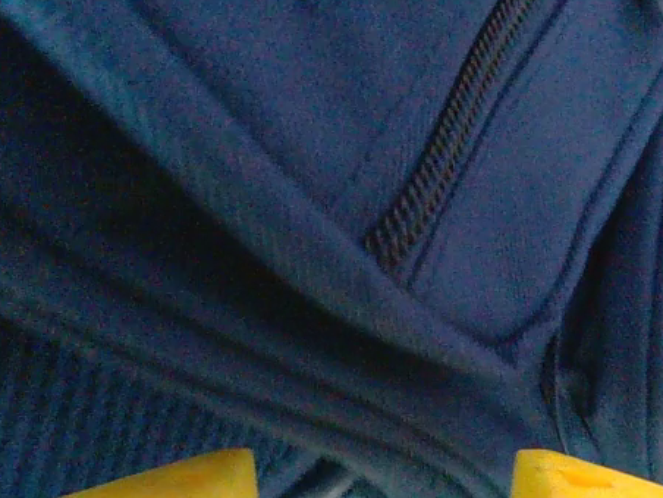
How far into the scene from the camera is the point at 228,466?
0.083m

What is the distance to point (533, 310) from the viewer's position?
14.1 cm

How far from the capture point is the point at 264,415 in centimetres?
9.8

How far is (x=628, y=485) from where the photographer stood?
72mm

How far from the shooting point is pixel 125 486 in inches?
3.02
